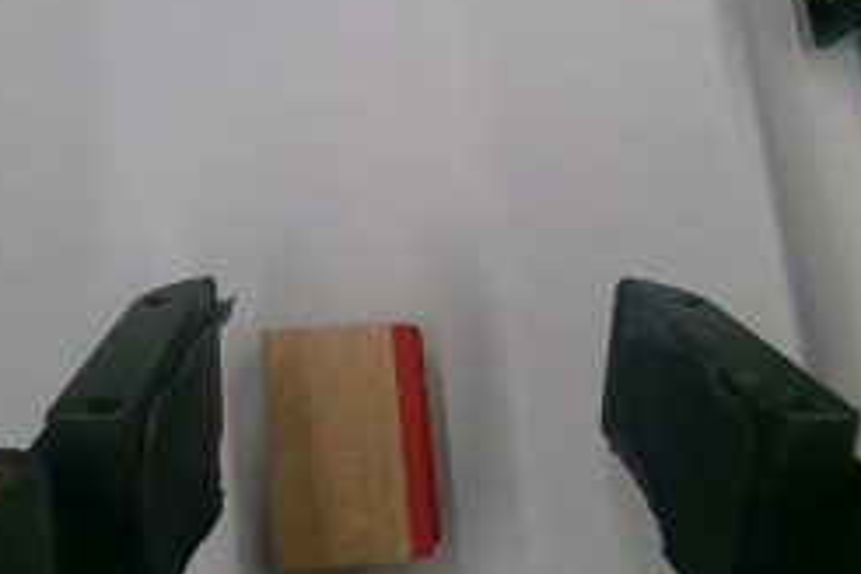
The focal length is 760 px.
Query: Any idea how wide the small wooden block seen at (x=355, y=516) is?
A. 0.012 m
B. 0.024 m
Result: B. 0.024 m
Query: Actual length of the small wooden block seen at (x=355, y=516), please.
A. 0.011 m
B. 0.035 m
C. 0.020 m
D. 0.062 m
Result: B. 0.035 m
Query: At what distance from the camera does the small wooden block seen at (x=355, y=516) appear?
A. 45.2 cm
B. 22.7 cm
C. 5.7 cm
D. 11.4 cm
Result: D. 11.4 cm
